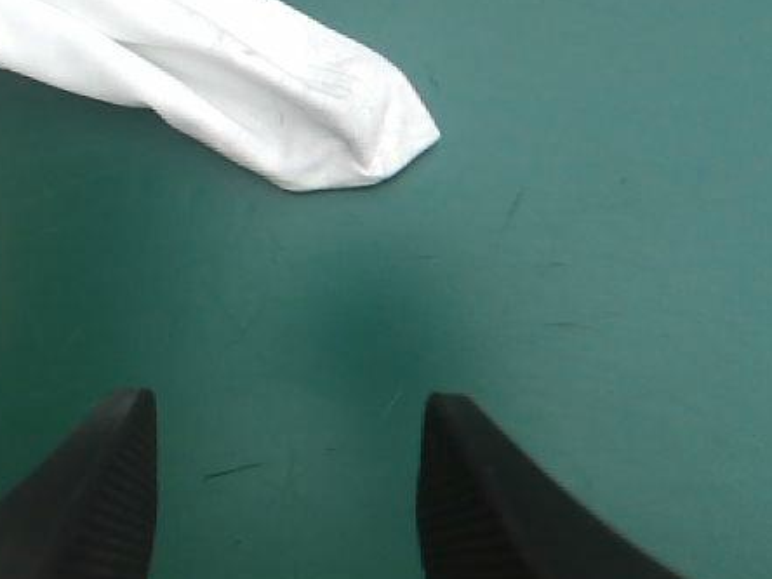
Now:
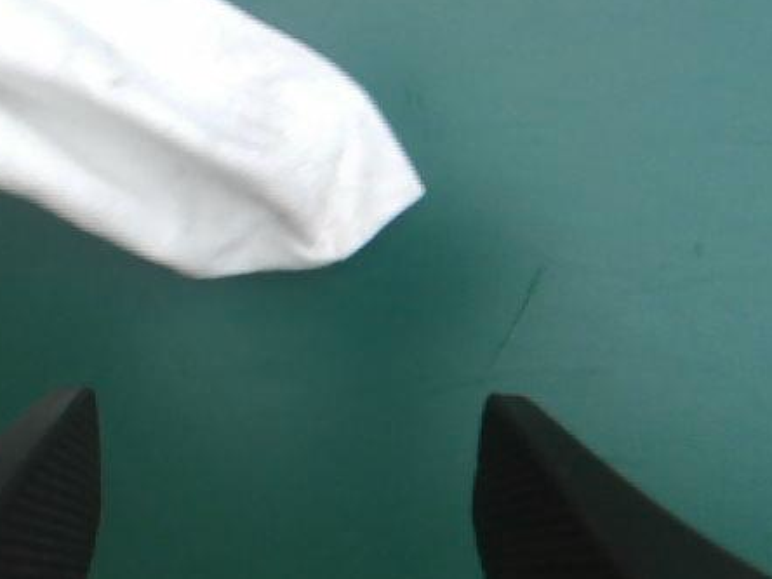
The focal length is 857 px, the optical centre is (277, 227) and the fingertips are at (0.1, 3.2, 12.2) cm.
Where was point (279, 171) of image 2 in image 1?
[348, 110]
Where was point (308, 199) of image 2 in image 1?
[365, 132]
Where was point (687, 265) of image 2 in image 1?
[618, 192]
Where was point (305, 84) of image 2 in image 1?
[364, 64]
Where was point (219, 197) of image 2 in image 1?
[307, 133]
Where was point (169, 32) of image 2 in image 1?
[279, 30]
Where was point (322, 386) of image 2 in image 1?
[371, 268]
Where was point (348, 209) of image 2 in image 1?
[391, 144]
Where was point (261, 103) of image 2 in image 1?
[336, 75]
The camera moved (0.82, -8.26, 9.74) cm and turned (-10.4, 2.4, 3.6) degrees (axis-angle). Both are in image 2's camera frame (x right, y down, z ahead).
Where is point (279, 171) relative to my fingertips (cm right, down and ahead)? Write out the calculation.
Match in image 1: (348, 110)
Lens distortion: small
Corrected for the turn = (348, 110) rotated by (10.4, -2.4, -3.6) degrees = (301, -57)
Shift in y = -57 − 171 = -228 px
Pixels from centre = -57 − 227 = -284 px
Depth = (focal length × move down − pixels from centre × move ahead) ÷ shift = (857 × (-8.26) − (-284) × 9.74) ÷ (-228) = (-7078.82 − (-2766.16)) ÷ (-228) = -4312.66 ÷ (-228) = 18.9 cm
Right of the camera = (x − centre x) × depth ÷ focal length = (279 − 277) × 18.9 ÷ 857 = 0.0 cm
Down from the camera = (y − centre y) × depth ÷ focal length = (171 − 227) × 18.9 ÷ 857 = -1.2 cm
From the fingertips = (right, down, depth) − fingertips = (0.0, -1.2, 18.9) − (0.1, 3.2, 12.2) = (-0.1, -4.4, 6.7) cm
Between the fingers? no
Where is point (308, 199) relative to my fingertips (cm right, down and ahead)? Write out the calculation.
Match in image 1: (365, 132)
Lens distortion: small
Corrected for the turn = (365, 132) rotated by (10.4, -2.4, -3.6) degrees = (320, -34)
Shift in y = -34 − 199 = -233 px
Pixels from centre = -34 − 227 = -261 px
Depth = (focal length × move down − pixels from centre × move ahead) ÷ shift = (857 × (-8.26) − (-261) × 9.74) ÷ (-233) = (-7078.82 − (-2542.14)) ÷ (-233) = -4536.68 ÷ (-233) = 19.5 cm
Right of the camera = (x − centre x) × depth ÷ focal length = (308 − 277) × 19.5 ÷ 857 = 0.7 cm
Down from the camera = (y − centre y) × depth ÷ focal length = (199 − 227) × 19.5 ÷ 857 = -0.6 cm
From the fingertips = (right, down, depth) − fingertips = (0.7, -0.6, 19.5) − (0.1, 3.2, 12.2) = (0.6, -3.8, 7.3) cm
Between the fingers? no
